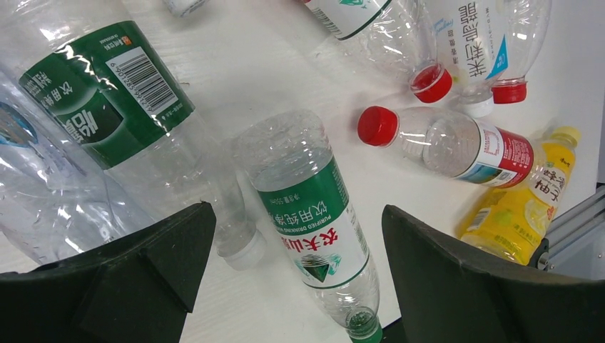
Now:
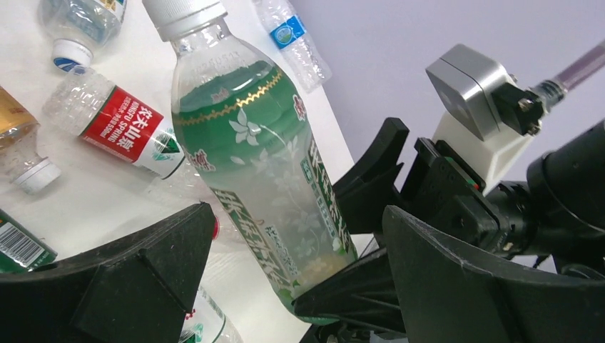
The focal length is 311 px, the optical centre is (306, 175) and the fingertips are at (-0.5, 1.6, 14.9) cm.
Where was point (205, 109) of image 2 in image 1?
out of view
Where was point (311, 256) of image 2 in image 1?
out of view
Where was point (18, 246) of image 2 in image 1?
[146, 86]
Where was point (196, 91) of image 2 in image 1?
out of view
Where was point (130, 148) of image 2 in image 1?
out of view
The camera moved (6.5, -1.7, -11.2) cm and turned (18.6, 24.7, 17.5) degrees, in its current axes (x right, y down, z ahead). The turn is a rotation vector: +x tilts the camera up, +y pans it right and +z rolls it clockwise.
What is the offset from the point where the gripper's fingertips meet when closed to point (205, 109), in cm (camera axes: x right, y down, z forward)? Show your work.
Same point in image 1: out of view, so can't triangulate
Depth ≈ 13.8 cm
Right of the camera = (x − centre x) × depth ÷ focal length = (205 − 306) × 13.8 ÷ 311 = -4.5 cm
Down from the camera = (y − centre y) × depth ÷ focal length = (109 − 175) × 13.8 ÷ 311 = -2.9 cm
From the fingertips = (right, down, depth) − fingertips = (-4.5, -2.9, 13.8) − (-0.5, 1.6, 14.9) = (-4.0, -4.5, -1.1) cm
If I closed now, would that point be between the fingertips? no
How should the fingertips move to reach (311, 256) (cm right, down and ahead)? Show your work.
Same point in image 1: out of view, so can't triangulate
Depth ≈ 19.0 cm
Right of the camera = (x − centre x) × depth ÷ focal length = (311 − 306) × 19.0 ÷ 311 = 0.3 cm
Down from the camera = (y − centre y) × depth ÷ focal length = (256 − 175) × 19.0 ÷ 311 = 4.9 cm
From the fingertips = (right, down, depth) − fingertips = (0.3, 4.9, 19.0) − (-0.5, 1.6, 14.9) = (0.8, 3.3, 4.1) cm
If I closed now, would that point be between the fingertips? no
